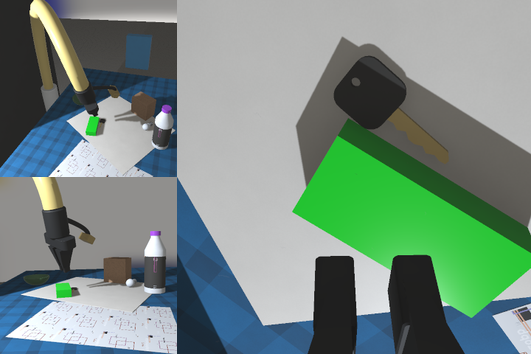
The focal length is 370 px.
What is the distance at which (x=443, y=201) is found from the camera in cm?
14.5

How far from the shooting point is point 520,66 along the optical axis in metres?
0.140

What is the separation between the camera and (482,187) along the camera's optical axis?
0.539 feet

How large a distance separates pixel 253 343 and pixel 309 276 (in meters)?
0.081

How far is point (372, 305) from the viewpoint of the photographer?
0.207 metres

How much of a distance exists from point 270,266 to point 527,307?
0.136m

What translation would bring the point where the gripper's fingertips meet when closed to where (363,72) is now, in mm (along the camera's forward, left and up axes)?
(39, 1, 70)

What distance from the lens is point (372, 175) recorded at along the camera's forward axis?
146 millimetres

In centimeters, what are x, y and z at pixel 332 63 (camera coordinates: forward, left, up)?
(15.1, 0.9, 4.7)

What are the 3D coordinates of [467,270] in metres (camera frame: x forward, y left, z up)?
(0.158, -0.048, -0.040)

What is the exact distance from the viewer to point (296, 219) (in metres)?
0.189

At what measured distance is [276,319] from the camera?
0.226m

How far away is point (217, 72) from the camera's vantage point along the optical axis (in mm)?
161

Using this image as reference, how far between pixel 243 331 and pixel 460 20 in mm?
220

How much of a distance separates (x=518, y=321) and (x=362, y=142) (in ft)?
0.427

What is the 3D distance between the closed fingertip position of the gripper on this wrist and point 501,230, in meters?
0.069

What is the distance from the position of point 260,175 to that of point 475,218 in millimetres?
102

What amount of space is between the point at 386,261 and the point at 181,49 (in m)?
0.130

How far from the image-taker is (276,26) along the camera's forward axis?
14.8 cm

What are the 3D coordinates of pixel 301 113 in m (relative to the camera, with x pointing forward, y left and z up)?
(0.163, 0.024, 0.028)
